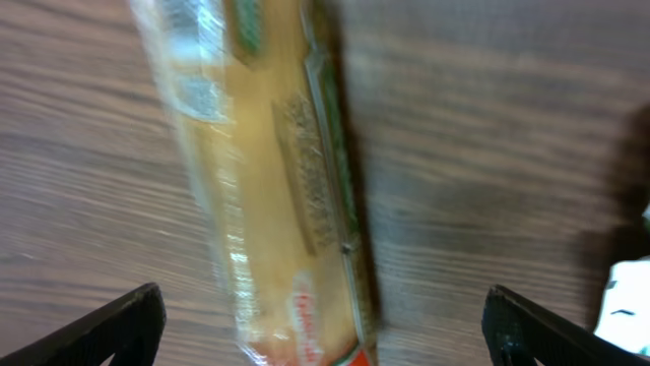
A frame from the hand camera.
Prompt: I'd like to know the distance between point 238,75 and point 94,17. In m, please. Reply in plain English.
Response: Going straight from point 238,75 to point 94,17 covers 0.092 metres.

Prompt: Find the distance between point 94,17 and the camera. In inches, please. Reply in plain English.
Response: The camera sees point 94,17 at a depth of 5.7 inches.

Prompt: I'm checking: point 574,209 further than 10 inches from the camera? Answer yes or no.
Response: No

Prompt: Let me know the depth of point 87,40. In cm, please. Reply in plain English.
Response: The z-distance from the camera to point 87,40 is 14.8 centimetres.

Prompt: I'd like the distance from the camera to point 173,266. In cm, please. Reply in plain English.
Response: Point 173,266 lies at roughly 19.7 centimetres from the camera.

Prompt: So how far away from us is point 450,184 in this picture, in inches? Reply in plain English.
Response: The camera is separated from point 450,184 by 5.8 inches.

